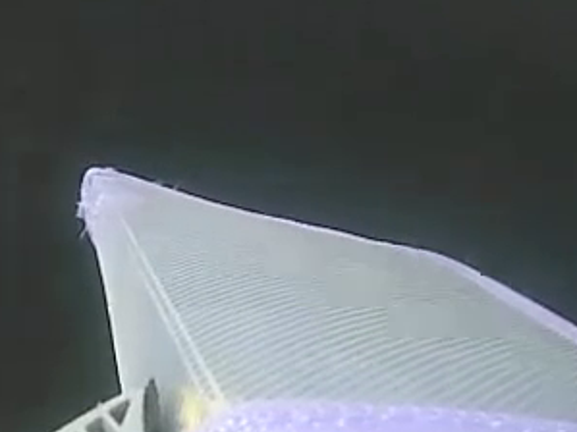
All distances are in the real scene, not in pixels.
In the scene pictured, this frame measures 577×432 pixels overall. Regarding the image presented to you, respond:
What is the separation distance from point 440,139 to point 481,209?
0.121ft

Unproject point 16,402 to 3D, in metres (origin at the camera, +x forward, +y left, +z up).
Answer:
(0.293, 0.093, -0.064)

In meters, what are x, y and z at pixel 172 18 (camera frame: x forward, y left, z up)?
(0.398, 0.052, 0.089)

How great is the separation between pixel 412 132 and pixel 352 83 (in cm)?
3.5

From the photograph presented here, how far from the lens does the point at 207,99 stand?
0.38 meters

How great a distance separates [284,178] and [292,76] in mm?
55

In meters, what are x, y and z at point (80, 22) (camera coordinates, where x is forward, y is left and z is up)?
(0.392, 0.093, 0.086)

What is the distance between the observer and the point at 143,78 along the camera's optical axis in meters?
0.38

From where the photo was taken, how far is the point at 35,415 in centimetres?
29.1

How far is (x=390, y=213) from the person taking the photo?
354mm

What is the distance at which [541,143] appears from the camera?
1.248 ft

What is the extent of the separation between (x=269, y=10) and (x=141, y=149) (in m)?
0.10

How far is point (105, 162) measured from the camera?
1.153 feet

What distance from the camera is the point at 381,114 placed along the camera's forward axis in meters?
0.38

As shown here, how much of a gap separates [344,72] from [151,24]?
89mm

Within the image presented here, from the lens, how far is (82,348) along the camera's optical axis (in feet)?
1.01

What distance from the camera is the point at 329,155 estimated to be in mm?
366

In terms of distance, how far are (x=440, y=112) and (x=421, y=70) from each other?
0.080ft
